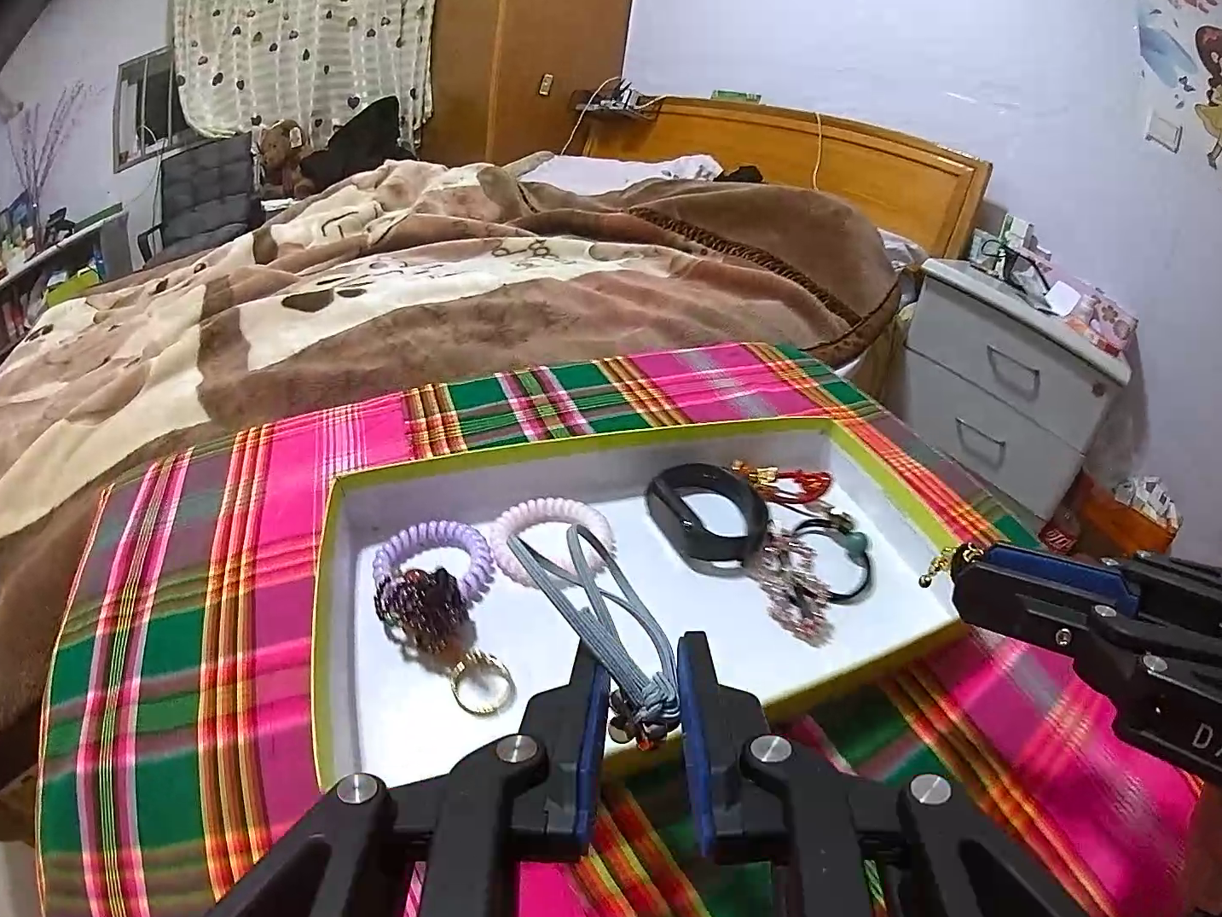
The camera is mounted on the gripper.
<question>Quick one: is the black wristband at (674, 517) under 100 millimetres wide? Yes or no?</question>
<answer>yes</answer>
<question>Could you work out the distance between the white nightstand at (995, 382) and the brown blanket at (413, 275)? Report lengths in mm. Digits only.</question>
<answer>941</answer>
